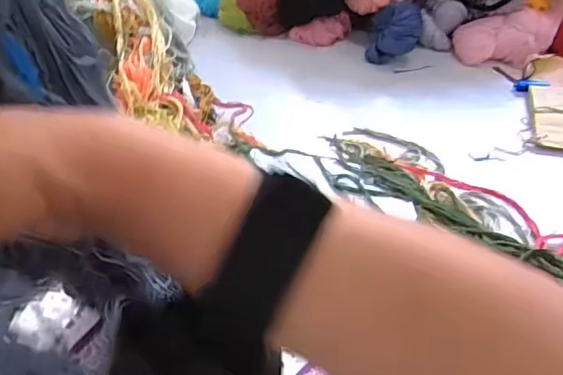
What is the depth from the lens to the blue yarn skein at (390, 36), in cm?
84.6
